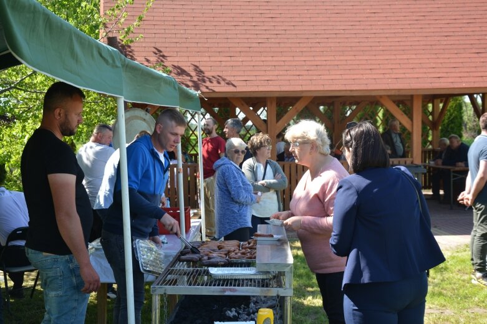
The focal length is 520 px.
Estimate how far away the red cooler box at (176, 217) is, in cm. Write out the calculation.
Opposite edges: (157, 222), (190, 222)
Actual size ≈ 31.2 cm
Apparent size = 190 - 157 = 33 px
Distance = focal length · actual size / apparent size = 520 · 31.2 / 33 = 491.6 cm
